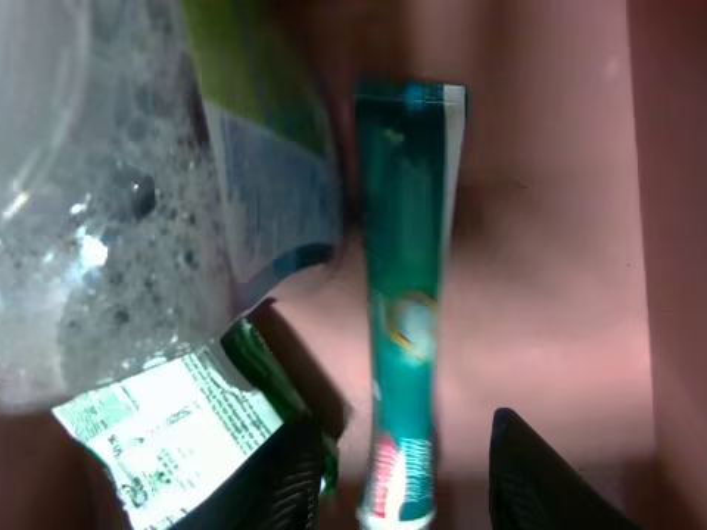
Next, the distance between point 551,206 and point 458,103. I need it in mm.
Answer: 41
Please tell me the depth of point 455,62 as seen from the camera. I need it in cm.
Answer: 13.7
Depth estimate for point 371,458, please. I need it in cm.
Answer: 14.8
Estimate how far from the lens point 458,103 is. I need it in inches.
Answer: 5.3
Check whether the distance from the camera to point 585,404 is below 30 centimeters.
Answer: yes
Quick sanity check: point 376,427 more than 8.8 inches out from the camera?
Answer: no
